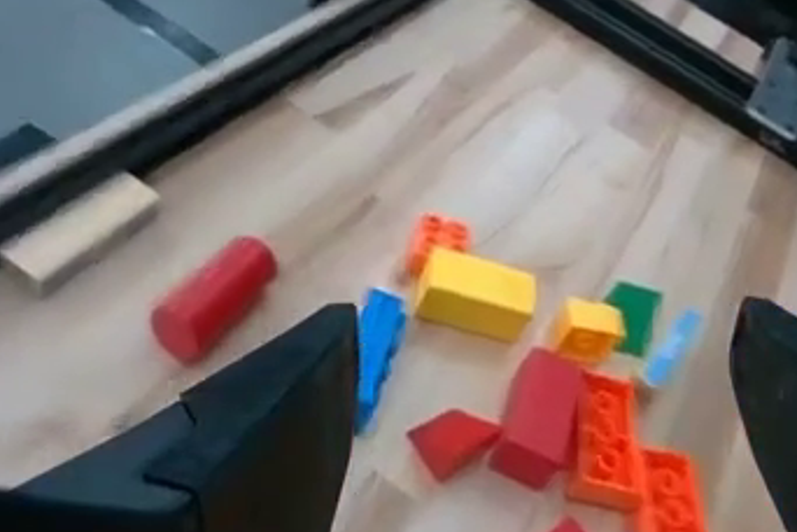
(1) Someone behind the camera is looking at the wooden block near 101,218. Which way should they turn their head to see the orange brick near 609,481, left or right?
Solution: Right.
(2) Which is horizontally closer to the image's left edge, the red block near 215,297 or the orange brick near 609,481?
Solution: The red block.
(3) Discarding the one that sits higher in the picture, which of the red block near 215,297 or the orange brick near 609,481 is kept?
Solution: The orange brick.
